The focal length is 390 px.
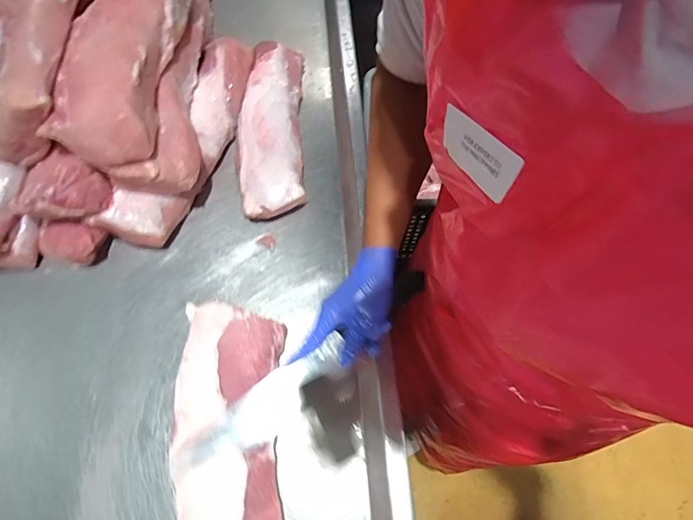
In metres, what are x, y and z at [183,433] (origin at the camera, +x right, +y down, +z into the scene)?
(-0.193, 0.205, 0.459)

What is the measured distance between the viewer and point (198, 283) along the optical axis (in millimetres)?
597

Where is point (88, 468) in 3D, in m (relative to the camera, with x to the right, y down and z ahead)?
(-0.320, 0.258, 0.476)

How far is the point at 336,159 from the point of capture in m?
0.679

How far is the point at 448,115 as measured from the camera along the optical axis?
20.8 centimetres

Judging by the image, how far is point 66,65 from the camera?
0.522m

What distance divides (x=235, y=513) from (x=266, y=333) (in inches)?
8.07

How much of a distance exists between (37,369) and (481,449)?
670 millimetres

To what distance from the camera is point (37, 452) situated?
480 millimetres

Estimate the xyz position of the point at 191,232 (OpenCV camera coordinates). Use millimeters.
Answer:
(-252, -46, 629)

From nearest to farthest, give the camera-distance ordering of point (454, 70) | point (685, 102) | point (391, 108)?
1. point (685, 102)
2. point (454, 70)
3. point (391, 108)

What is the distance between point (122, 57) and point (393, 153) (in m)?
0.416

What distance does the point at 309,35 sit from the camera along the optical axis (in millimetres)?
810

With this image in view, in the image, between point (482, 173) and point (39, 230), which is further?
point (39, 230)

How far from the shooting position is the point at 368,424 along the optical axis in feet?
1.677

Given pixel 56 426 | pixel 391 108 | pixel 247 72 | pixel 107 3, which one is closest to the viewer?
pixel 391 108

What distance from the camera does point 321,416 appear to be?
510mm

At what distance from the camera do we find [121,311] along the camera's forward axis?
57.2cm

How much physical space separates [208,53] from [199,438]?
628 millimetres

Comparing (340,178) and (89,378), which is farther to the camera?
(340,178)

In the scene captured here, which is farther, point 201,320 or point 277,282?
point 277,282

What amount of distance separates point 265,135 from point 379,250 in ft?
1.061

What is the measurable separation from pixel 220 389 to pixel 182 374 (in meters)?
0.062
